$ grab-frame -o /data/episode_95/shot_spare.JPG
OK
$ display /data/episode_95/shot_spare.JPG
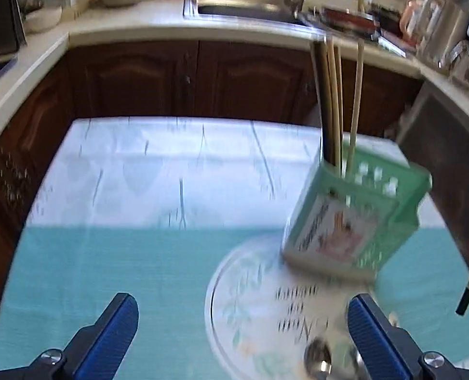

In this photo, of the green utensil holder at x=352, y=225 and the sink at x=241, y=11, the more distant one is the sink.
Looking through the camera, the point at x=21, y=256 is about 290 mm away.
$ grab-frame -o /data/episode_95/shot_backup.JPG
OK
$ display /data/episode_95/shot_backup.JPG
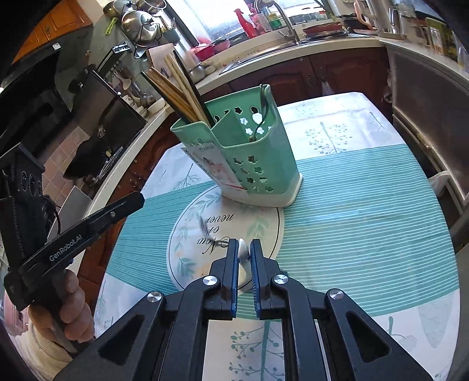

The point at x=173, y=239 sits 288 mm from the camera.
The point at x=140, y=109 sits 854 mm from the camera.
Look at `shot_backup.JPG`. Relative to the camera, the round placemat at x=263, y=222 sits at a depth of 229 mm.
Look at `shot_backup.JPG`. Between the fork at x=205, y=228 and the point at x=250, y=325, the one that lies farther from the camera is the fork at x=205, y=228.
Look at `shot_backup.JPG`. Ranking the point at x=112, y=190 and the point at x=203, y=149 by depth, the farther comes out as the point at x=112, y=190.
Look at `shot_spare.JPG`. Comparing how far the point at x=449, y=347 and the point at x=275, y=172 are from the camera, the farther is the point at x=275, y=172.
